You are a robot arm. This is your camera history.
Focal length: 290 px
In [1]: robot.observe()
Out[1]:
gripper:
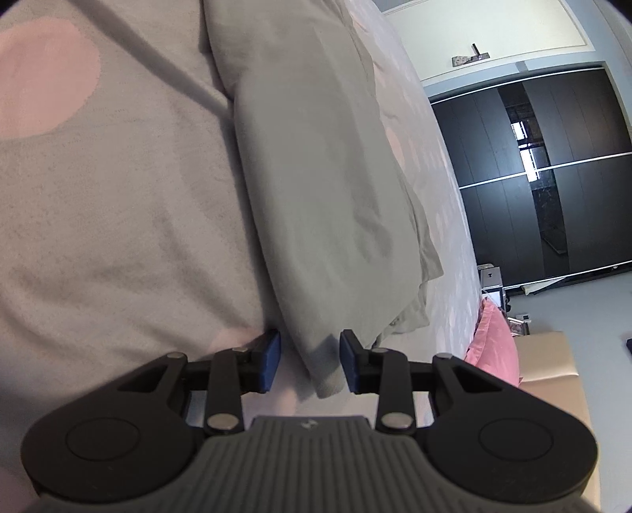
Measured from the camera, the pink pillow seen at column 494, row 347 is 0.84 m away.
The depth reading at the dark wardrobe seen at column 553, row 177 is 1.72 m.
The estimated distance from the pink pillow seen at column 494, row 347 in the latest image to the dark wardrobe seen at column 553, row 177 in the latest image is 1.89 m.
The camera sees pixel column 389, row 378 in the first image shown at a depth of 0.08 m.
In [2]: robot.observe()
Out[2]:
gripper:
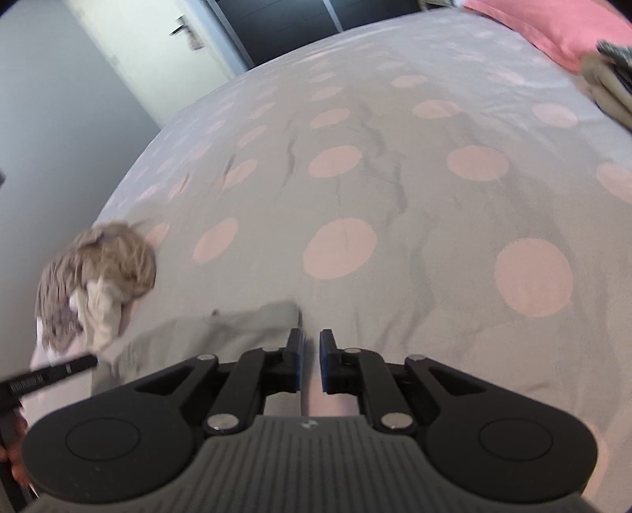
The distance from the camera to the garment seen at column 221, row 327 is 0.22 m.
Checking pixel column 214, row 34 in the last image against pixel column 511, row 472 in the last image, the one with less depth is pixel column 511, row 472 in the last image.
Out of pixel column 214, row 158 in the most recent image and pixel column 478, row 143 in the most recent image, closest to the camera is pixel column 478, row 143 in the most recent image.
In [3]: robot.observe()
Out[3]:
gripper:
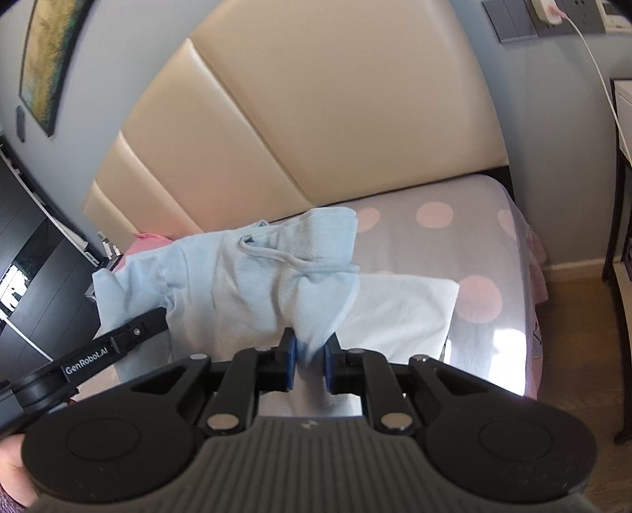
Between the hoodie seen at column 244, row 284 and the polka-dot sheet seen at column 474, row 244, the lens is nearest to the hoodie.
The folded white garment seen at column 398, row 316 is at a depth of 0.27 m.
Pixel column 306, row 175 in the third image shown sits 0.67 m from the camera.
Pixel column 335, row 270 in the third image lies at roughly 0.14 m from the camera.
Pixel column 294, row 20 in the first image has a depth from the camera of 0.18 m.
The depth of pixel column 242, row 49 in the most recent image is 0.46 m.
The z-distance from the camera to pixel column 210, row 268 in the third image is 0.19 m.
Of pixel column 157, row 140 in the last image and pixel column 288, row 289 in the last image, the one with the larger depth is pixel column 157, row 140 in the last image.
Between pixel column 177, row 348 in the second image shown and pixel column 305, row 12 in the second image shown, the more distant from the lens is pixel column 305, row 12 in the second image shown.
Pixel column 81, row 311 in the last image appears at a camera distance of 1.92 m.
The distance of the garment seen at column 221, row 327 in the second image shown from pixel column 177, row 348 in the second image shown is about 0.05 m.
